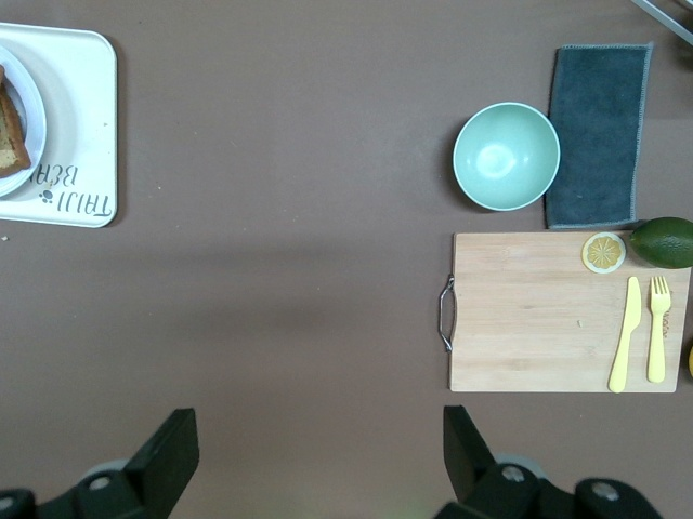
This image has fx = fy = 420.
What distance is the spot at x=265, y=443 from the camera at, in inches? The spot at x=265, y=443 sits about 25.7 in away.
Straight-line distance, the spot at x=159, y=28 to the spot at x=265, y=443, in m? approx 0.623 m
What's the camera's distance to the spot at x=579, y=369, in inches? Roughly 24.0 in.
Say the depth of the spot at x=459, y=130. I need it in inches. Roughly 22.5 in from the viewpoint.
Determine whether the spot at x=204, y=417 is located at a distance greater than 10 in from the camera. yep
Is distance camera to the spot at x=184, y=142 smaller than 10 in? nope
